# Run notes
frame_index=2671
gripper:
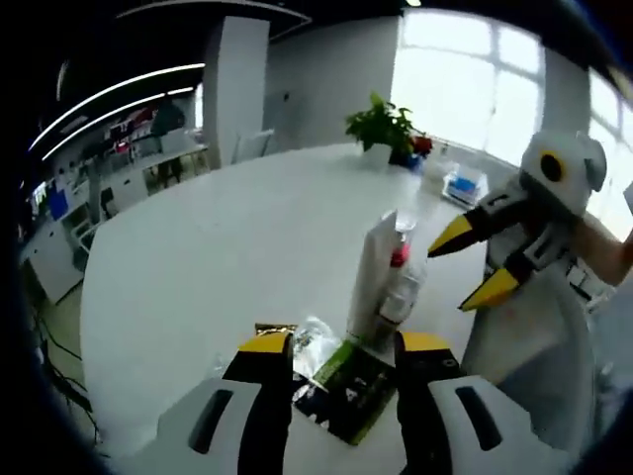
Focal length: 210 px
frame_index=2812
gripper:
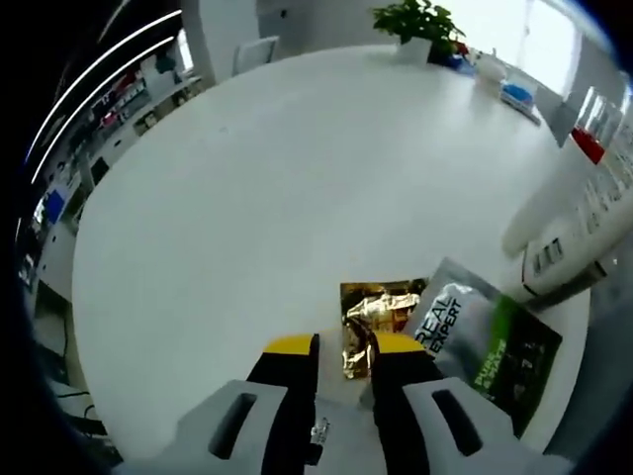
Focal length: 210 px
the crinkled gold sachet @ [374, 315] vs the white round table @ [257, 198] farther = The white round table.
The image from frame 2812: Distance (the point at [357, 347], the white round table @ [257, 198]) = 15.8 centimeters.
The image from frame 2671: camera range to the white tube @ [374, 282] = 18.2 centimeters.
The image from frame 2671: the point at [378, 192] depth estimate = 71.6 centimeters.
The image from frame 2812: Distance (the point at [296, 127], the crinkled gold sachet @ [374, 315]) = 25.9 centimeters.
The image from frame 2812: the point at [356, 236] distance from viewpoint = 16.2 centimeters.
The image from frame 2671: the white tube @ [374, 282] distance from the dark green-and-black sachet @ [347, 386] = 14.3 centimeters.
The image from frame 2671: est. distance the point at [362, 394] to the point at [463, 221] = 22.2 centimeters.
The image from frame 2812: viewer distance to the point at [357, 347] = 12.1 centimeters.
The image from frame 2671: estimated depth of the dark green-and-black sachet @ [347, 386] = 21.2 centimeters.
